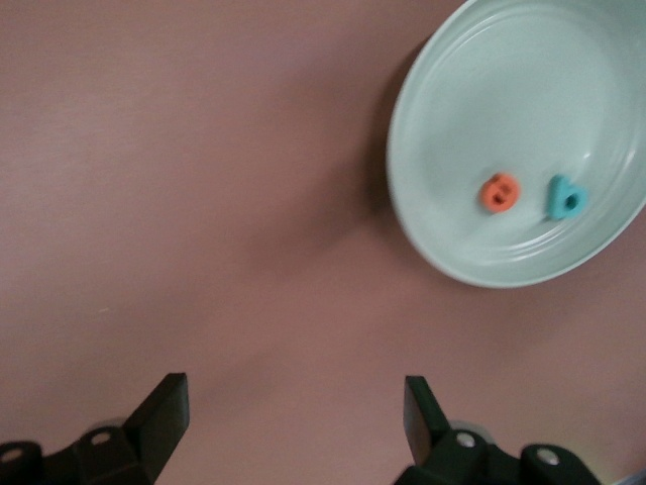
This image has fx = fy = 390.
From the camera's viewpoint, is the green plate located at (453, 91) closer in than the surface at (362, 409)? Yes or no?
Yes
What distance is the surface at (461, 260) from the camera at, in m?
0.286
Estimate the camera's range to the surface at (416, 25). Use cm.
23.4
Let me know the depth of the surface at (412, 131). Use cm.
25.0
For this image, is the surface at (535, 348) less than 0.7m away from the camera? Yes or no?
Yes
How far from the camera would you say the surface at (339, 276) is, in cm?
28.7
